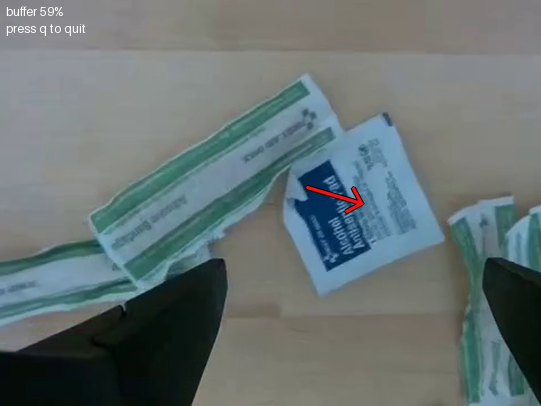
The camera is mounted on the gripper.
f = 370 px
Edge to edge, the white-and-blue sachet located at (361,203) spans 1.9 inches.
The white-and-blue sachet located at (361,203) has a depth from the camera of 5.0 inches.
